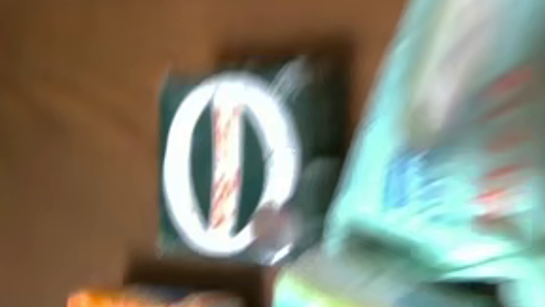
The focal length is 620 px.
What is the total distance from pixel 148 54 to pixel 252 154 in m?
0.091

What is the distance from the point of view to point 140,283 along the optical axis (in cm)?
26.1

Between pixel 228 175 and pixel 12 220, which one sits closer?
pixel 228 175

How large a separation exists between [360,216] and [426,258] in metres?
0.022

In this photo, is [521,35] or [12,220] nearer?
[521,35]

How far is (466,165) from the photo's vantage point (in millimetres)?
148

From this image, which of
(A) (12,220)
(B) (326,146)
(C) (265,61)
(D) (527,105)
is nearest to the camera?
(D) (527,105)

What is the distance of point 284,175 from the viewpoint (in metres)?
0.189

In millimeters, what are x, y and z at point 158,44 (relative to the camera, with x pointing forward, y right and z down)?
(260, -48, -46)

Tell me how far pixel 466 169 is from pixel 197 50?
0.435ft

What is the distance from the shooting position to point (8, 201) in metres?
0.324

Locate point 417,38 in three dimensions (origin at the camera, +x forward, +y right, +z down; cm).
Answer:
(16.1, 3.8, -3.0)

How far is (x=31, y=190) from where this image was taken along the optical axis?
0.312 meters

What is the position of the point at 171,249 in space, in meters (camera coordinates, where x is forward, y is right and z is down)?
(0.215, -0.035, 0.033)

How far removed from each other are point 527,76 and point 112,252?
0.196 meters

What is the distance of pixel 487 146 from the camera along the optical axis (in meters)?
0.145

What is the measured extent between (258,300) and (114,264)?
8.1 cm

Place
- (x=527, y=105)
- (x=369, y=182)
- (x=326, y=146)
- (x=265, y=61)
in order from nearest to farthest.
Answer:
(x=527, y=105) → (x=369, y=182) → (x=326, y=146) → (x=265, y=61)

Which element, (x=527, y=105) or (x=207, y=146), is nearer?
(x=527, y=105)

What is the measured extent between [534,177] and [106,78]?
7.78 inches

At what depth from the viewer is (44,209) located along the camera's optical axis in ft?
1.001

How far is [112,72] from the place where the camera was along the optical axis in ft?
0.909

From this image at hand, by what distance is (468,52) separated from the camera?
0.150 m
